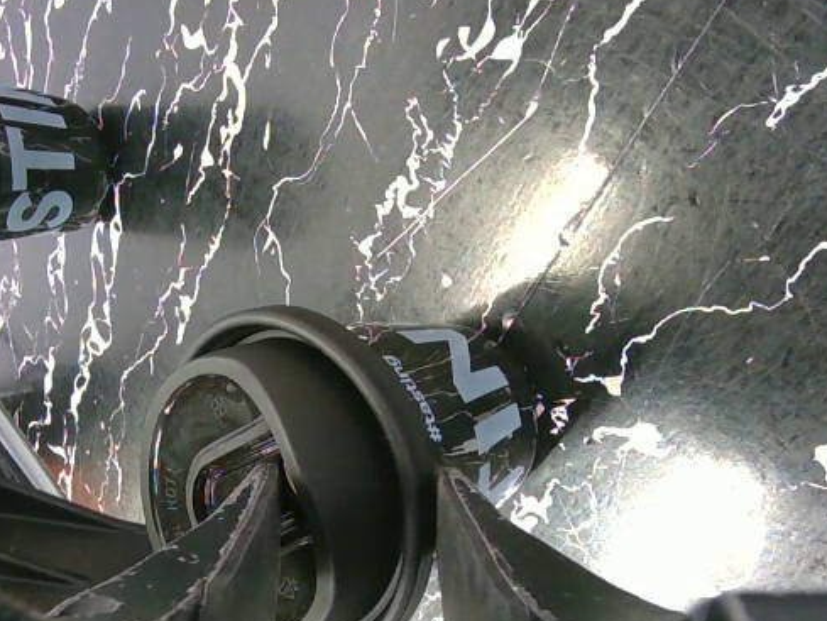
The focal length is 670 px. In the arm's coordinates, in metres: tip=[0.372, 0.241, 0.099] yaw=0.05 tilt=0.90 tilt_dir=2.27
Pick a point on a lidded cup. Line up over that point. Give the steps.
Lidded cup: pixel (481, 388)
Spot straight below the gripper: (360, 480)
Error right in the image ≈ 0.003 m
Error up in the image ≈ 0.014 m
Image right, in the arm's axes = (cos(yaw), sin(yaw)) = (cos(0.05), sin(0.05)) = (0.999, 0.050)
Image up, in the arm's axes = (-sin(yaw), cos(yaw)) = (-0.050, 0.999)
Move = error right * image right + error up * image up = 0.003 * (0.999, 0.050) + 0.014 * (-0.050, 0.999) = (0.002, 0.014) m
Goal = tip + move = (0.372, 0.241) + (0.002, 0.014) = (0.374, 0.255) m
Distance to move = sqrt(0.002^2 + 0.014^2) = 0.014 m
Already lined up (within 0.02 m)? 0.014 < 0.02, so yes
